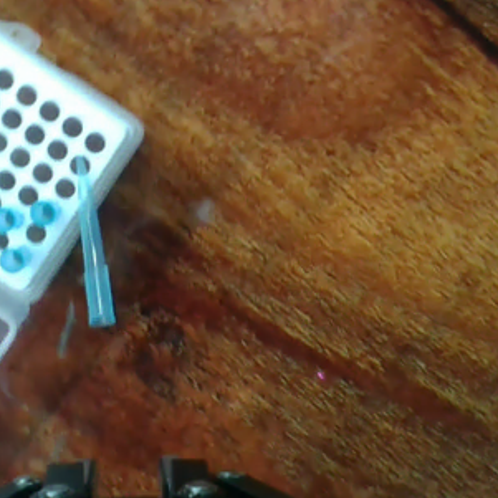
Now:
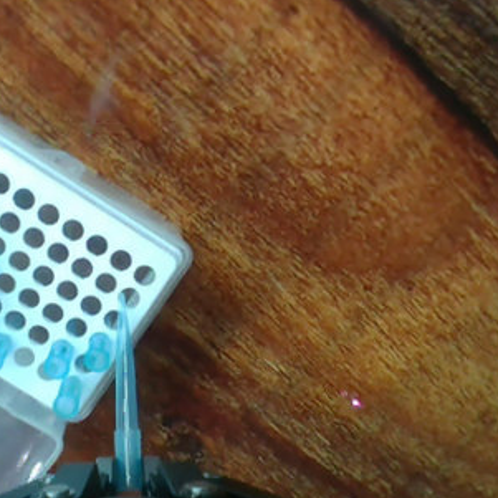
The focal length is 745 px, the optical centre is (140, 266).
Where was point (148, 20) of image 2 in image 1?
out of view
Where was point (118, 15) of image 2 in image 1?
out of view
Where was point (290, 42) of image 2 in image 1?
out of view
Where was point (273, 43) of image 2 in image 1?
out of view
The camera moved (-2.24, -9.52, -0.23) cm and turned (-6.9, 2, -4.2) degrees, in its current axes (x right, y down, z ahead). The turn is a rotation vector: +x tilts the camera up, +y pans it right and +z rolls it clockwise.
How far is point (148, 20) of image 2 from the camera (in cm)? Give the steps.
Match in image 1: out of view, so can't triangulate
Depth by eye ≈ 31.0 cm
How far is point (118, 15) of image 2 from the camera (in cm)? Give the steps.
Match in image 1: out of view, so can't triangulate
Depth by eye ≈ 30.9 cm
